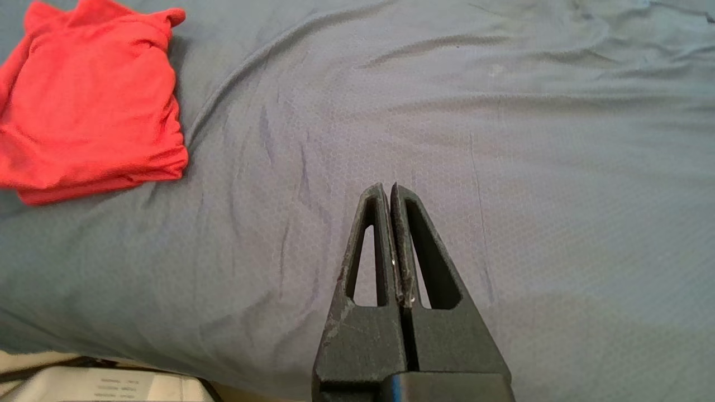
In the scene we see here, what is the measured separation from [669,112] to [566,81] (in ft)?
0.421

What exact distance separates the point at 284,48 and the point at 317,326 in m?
0.372

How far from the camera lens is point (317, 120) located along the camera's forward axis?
1.387 feet

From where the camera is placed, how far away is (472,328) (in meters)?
0.081

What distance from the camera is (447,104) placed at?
0.444m

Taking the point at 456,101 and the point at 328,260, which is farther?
the point at 456,101

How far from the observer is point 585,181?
387 millimetres

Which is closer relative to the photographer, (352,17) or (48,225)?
(48,225)

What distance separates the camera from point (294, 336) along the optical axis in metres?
0.319

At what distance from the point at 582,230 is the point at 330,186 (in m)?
0.256

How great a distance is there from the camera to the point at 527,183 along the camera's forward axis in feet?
1.255

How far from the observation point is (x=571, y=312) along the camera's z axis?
0.308 m

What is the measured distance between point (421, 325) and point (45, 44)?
1.810ft

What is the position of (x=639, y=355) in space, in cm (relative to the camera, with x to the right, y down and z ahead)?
(23.3, 12.8, 29.4)

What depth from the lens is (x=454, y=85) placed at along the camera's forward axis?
1.524 ft

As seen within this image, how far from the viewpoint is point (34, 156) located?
1.093ft

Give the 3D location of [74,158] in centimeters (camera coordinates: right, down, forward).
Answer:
(-27.3, -4.2, 34.0)

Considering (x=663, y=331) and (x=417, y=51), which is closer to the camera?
(x=663, y=331)

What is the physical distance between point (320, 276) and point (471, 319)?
24.6 centimetres

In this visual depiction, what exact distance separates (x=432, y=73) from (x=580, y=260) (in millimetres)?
288

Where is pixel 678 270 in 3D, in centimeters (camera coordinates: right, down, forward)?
(30.0, 6.4, 33.2)
